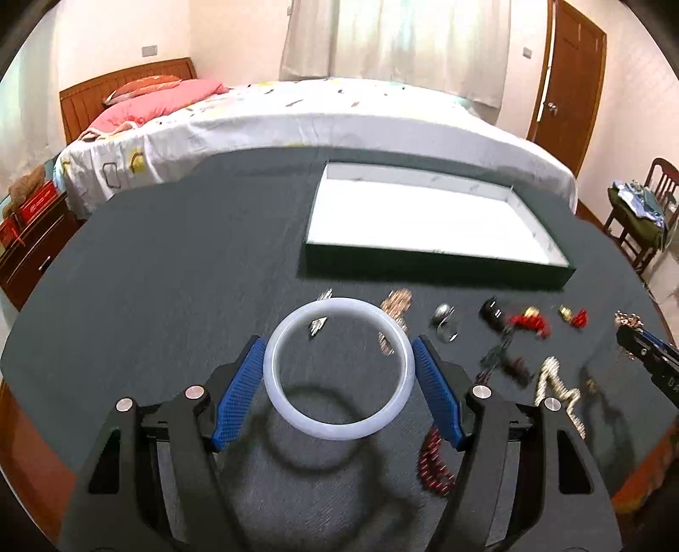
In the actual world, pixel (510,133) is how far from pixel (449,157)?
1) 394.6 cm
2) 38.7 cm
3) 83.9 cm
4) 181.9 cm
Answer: 4
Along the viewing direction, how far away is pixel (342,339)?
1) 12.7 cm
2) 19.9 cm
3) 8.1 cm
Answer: 2
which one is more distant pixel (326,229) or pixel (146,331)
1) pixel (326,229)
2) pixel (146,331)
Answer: 1
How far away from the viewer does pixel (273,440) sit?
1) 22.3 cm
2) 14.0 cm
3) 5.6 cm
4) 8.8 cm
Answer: 2
